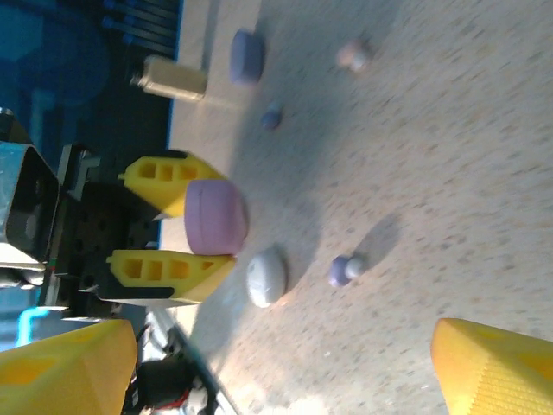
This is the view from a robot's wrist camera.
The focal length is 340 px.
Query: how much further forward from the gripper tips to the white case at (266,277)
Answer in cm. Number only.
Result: 17.0
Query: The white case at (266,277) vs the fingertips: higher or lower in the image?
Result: higher
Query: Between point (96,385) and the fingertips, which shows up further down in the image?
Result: point (96,385)
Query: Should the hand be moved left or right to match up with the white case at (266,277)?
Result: left
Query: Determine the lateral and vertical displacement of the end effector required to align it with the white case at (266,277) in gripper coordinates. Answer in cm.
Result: 1.2 to the left and 10.9 down
